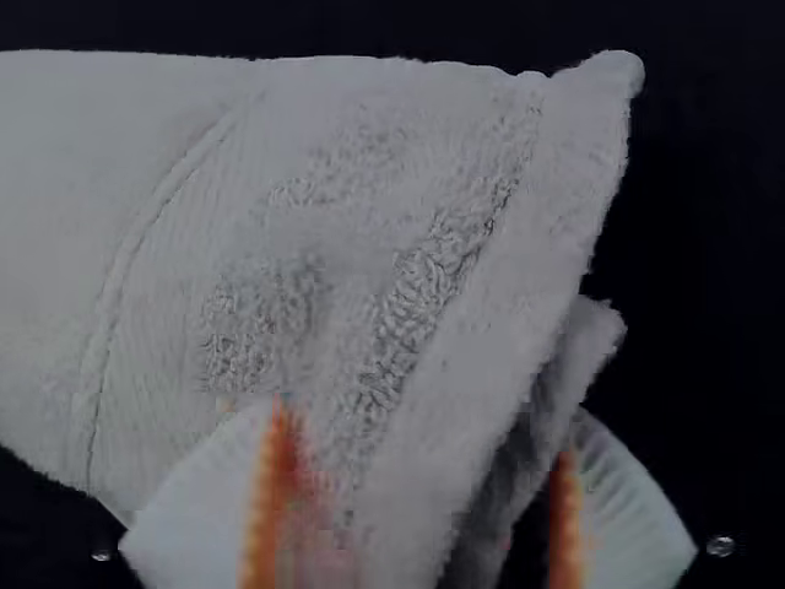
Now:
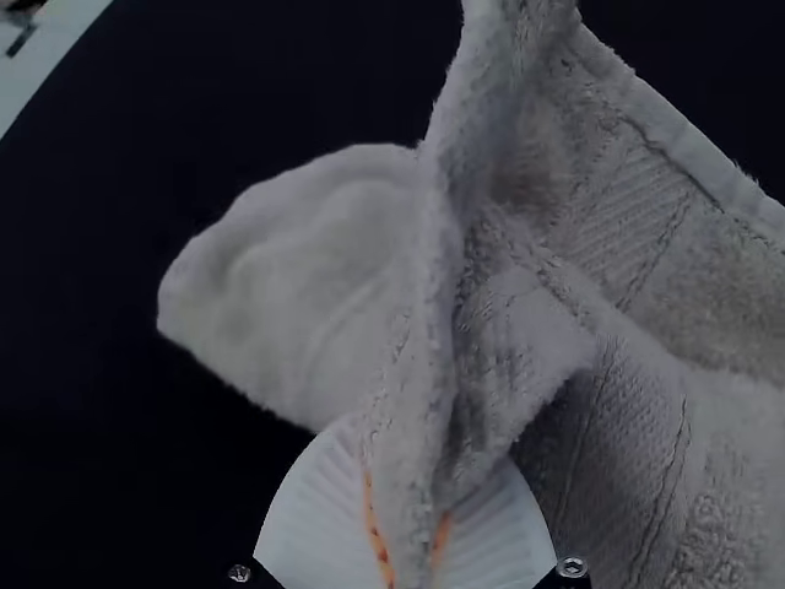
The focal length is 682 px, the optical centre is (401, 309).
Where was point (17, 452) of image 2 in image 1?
out of view
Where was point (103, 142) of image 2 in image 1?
out of view
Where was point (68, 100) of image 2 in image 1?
out of view
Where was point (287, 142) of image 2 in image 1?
out of view
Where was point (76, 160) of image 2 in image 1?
out of view
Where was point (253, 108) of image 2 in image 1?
out of view
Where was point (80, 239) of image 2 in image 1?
out of view
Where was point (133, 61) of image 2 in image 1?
out of view
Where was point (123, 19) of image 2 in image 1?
out of view
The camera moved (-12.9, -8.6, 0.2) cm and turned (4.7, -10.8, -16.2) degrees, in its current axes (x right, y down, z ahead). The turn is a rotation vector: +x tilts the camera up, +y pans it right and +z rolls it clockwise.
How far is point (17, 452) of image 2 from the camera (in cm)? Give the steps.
Match in image 1: out of view, so can't triangulate
Depth ≈ 29.6 cm
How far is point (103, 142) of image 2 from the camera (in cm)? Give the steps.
Match in image 1: out of view, so can't triangulate
Depth ≈ 38.3 cm
